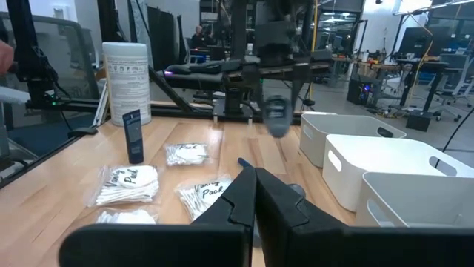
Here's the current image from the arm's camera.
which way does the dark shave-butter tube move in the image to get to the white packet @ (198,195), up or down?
Down.

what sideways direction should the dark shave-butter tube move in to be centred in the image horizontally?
Right.

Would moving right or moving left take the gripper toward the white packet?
Left.

